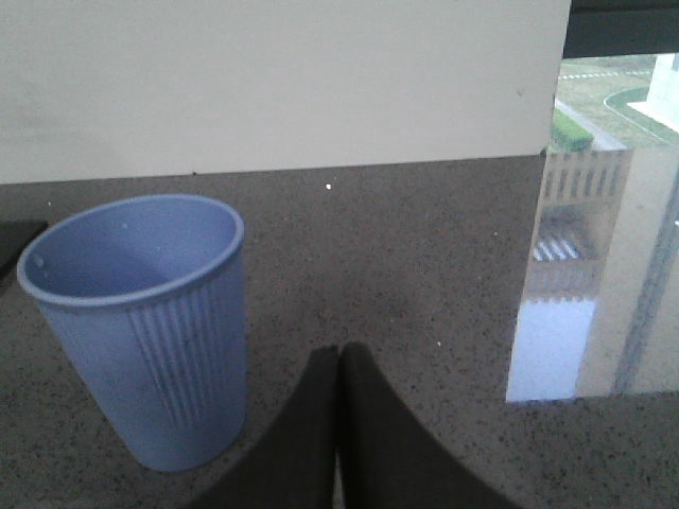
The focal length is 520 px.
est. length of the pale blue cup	12 centimetres.
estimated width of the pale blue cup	7 centimetres.
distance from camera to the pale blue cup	17 centimetres.
